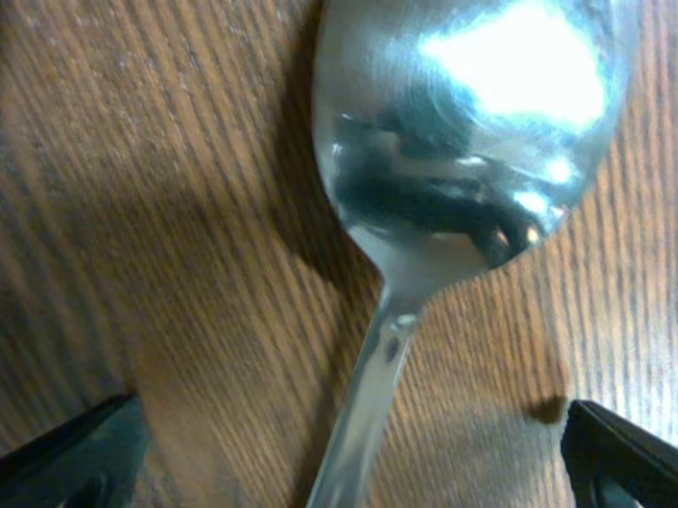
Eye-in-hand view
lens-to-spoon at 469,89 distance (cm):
6.0
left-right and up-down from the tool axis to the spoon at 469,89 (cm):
1.6 right, then 6.6 up
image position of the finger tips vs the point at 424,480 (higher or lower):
higher
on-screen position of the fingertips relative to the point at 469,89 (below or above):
below
